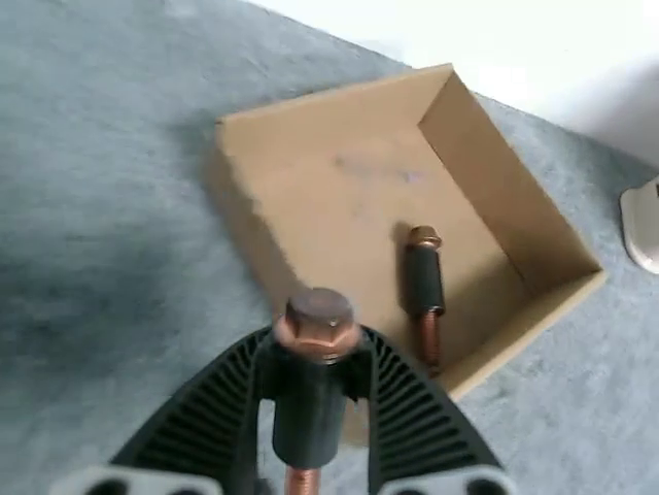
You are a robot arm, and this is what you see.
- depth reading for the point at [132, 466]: 3 inches
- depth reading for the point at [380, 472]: 3 inches
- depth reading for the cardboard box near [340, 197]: 10 inches
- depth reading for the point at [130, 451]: 3 inches
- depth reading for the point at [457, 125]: 11 inches
